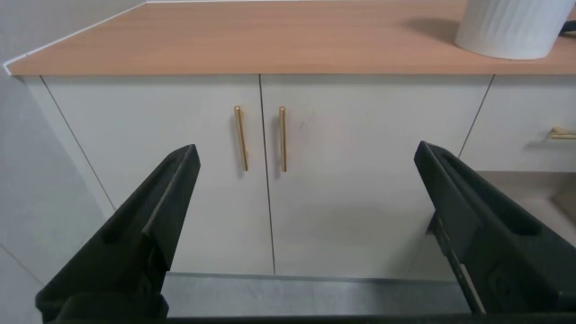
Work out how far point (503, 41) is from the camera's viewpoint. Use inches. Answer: 17.4 inches.
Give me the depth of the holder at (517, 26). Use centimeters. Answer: 42.5 centimeters.
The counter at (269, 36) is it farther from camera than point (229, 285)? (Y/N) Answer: N.
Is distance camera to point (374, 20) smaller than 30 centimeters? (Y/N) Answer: N.
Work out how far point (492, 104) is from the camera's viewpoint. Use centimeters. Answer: 49.8 centimeters.
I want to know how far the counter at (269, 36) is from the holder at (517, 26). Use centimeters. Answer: 41.2 centimeters.
